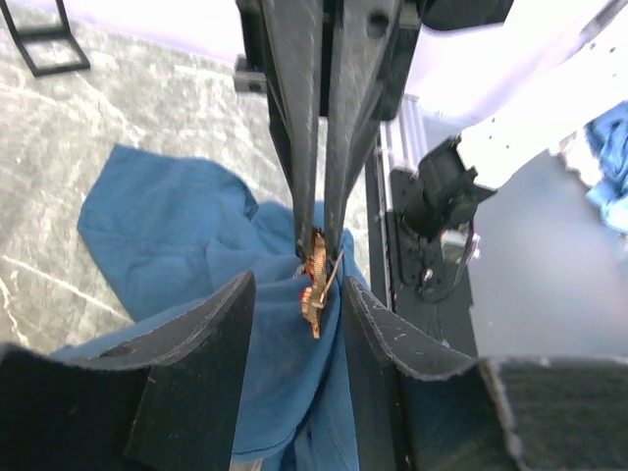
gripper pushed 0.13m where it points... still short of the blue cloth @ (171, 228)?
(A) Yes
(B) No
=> A
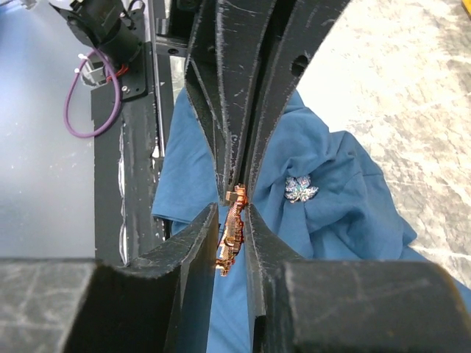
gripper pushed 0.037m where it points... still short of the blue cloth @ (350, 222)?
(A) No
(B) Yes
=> B
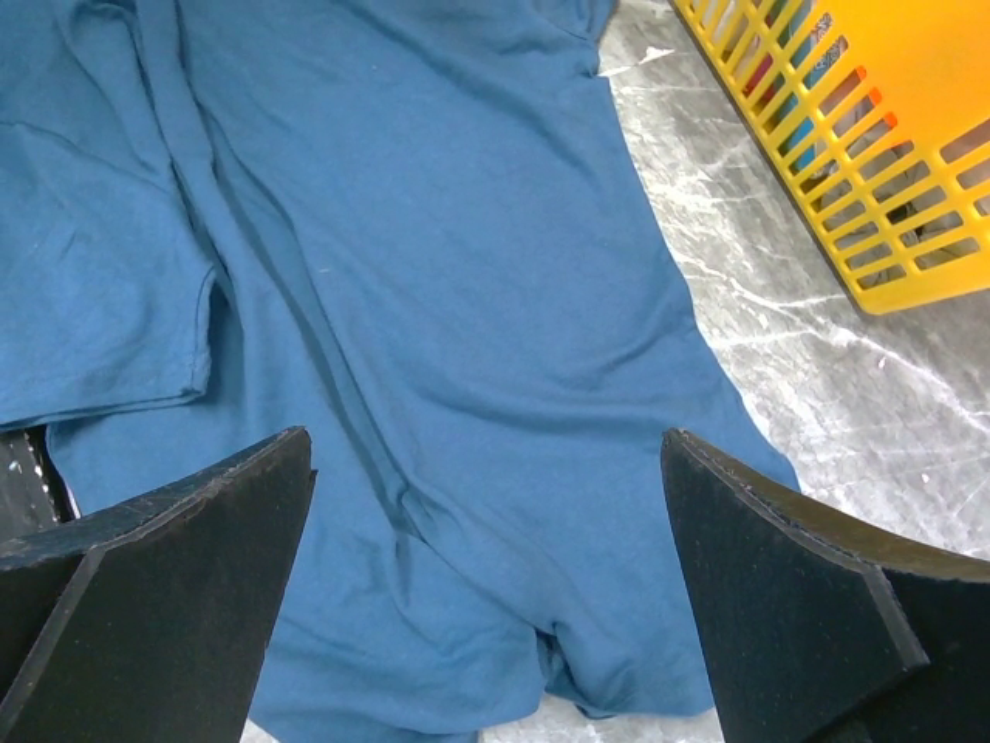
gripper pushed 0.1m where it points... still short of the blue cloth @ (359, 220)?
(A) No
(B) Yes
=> B
